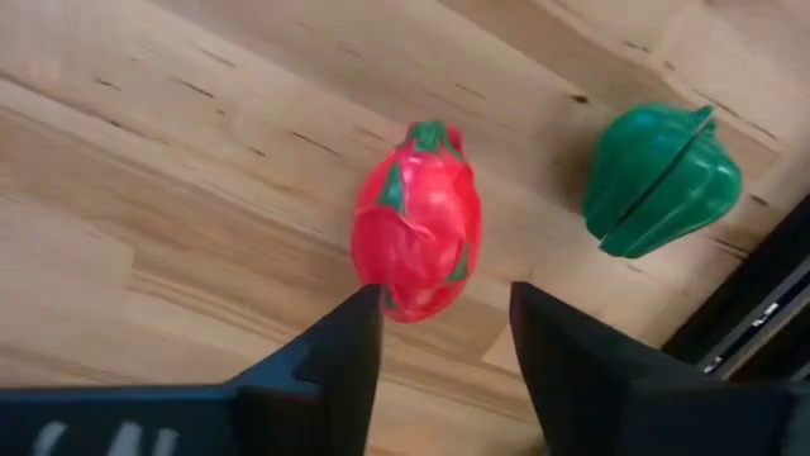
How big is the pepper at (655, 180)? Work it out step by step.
Actual size ≈ 4.7 cm
Opposite edges: (624, 113), (681, 236)
Size in the image = √((681 − 624)² + (236 − 113)²) = 136 px
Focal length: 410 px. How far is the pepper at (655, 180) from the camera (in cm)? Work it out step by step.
Depth = focal length × actual size / size in the image = 410 × 4.7 / 136 = 14.2 cm
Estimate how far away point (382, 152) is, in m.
0.160
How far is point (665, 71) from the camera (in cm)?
15.5
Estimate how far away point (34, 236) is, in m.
0.164
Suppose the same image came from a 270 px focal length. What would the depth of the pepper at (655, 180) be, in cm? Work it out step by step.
Depth = focal length × actual size / size in the image = 270 × 4.7 / 136 = 9.3 cm
